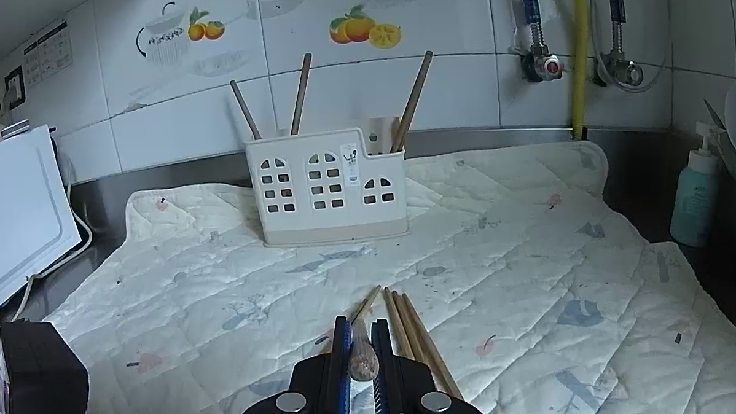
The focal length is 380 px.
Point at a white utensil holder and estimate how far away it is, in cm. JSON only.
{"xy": [321, 187], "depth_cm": 45.2}
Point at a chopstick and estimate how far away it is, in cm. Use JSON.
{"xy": [416, 95], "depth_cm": 38.5}
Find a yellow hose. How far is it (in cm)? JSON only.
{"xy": [583, 56], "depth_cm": 42.5}
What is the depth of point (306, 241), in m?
0.48
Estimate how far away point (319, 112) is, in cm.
53.6
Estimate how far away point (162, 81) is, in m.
0.53
